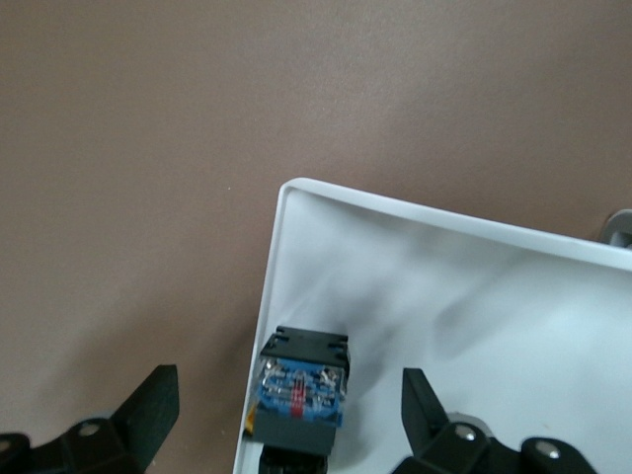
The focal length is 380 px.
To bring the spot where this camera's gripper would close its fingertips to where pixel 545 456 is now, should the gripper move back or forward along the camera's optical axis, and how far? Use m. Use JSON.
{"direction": "back", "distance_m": 0.071}

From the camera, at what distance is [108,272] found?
257mm

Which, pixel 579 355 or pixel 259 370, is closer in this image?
pixel 259 370

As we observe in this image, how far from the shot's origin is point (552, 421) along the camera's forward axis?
0.23 meters

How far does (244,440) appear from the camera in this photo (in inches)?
10.59

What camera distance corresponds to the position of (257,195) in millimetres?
236

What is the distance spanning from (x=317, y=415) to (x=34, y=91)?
0.838ft

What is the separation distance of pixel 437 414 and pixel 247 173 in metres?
0.17

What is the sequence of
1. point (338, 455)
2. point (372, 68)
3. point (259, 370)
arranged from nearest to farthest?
1. point (259, 370)
2. point (372, 68)
3. point (338, 455)

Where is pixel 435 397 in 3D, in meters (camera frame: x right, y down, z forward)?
(0.038, 0.052, 0.124)

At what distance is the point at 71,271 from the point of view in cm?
26.0

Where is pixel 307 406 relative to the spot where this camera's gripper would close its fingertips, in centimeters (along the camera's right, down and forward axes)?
(0.6, 1.6, 0.8)

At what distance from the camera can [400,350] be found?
236 millimetres

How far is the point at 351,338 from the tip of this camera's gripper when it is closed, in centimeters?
8.3

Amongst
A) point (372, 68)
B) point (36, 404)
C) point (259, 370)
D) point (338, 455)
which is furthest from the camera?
point (36, 404)

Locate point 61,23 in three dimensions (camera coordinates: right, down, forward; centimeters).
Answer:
(-15.4, -12.9, 22.7)

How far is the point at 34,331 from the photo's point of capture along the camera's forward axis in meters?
0.27

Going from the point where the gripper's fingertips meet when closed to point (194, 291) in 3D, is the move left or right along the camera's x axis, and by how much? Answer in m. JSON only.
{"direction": "left", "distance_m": 0.072}

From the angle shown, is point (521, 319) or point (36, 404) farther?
point (36, 404)

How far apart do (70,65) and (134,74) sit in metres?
0.04

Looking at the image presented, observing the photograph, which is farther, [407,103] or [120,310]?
[120,310]

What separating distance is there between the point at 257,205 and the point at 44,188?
0.470 ft

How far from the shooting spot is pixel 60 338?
272 millimetres

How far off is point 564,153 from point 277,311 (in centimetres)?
19.3

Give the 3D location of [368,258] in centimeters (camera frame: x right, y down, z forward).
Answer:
(3.0, 1.2, 23.2)

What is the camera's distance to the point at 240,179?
0.772 ft

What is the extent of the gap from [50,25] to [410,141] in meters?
0.23
